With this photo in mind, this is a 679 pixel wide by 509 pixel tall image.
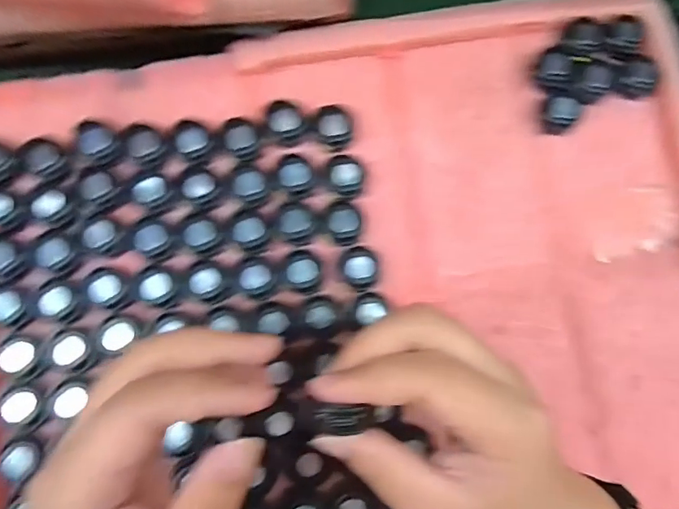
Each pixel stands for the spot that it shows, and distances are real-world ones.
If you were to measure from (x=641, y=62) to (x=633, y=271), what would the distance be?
0.15 meters

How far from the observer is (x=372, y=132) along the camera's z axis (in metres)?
0.34

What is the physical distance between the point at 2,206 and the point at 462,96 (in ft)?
1.01

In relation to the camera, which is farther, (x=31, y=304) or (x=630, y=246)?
(x=630, y=246)

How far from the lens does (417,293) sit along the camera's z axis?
319 millimetres

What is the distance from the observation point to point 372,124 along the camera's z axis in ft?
1.13

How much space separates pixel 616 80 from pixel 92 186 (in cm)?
35.9

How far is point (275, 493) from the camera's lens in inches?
11.55

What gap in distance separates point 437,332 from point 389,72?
226mm

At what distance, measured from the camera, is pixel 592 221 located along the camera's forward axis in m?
0.34

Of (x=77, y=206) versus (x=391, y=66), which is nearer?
(x=77, y=206)

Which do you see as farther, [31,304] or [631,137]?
[631,137]

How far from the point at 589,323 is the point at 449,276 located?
10.1cm

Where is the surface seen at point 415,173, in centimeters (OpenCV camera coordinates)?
(5.2, -5.4, 33.8)

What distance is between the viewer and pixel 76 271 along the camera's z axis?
0.31 m

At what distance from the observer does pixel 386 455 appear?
0.597 feet

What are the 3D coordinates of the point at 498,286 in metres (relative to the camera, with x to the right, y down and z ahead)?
(0.108, 0.022, 0.328)

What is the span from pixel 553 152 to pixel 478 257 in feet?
0.30

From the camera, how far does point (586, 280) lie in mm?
331

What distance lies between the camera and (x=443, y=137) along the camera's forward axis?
0.34 m

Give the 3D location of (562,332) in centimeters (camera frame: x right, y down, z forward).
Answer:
(15.1, 5.3, 32.6)
